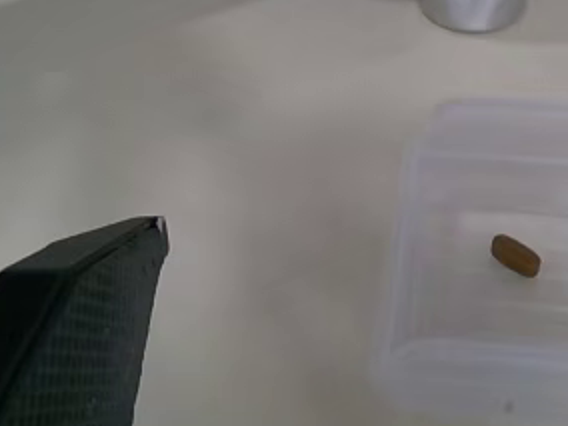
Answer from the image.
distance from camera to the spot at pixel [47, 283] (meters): 0.078
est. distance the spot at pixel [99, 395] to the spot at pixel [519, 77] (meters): 0.299
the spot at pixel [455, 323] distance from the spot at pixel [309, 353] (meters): 0.049
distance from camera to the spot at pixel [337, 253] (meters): 0.286
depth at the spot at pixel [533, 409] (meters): 0.238
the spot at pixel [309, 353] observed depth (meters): 0.261
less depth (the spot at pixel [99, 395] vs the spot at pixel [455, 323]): spot at pixel [99, 395]
